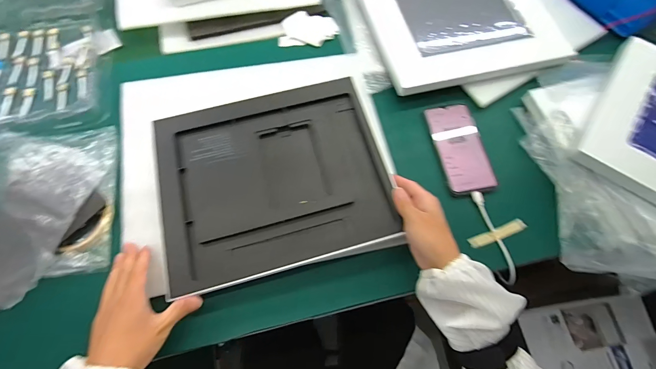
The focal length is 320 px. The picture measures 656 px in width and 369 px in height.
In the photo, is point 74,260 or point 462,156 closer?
point 74,260

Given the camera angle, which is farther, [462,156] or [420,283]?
[462,156]

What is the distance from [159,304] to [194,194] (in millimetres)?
135

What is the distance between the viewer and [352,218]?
1.327ft

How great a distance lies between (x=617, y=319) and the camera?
2.588ft

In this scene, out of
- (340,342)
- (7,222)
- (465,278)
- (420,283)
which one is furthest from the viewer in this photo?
(340,342)

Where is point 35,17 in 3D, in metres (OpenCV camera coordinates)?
(-0.501, -0.285, 0.541)

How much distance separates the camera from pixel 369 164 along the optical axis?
0.430 metres

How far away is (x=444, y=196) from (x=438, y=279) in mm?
155

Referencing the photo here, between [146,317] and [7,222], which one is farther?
[7,222]

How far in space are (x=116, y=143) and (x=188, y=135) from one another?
0.110 meters

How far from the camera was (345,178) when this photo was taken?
424 mm

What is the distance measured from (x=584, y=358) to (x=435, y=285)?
68.2cm

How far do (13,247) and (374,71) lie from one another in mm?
547

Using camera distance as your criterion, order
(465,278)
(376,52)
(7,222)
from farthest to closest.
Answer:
(376,52) → (7,222) → (465,278)

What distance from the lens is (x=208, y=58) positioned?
0.525 metres

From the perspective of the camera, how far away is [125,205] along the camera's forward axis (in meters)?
0.418

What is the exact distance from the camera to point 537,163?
468mm

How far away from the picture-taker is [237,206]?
0.407 m

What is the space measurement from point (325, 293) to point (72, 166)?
381 millimetres

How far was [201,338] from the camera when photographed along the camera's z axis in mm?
368

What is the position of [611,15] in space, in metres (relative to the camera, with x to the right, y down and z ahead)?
(0.507, -0.303, 0.565)

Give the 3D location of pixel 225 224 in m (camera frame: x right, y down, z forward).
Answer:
(-0.130, 0.050, 0.398)
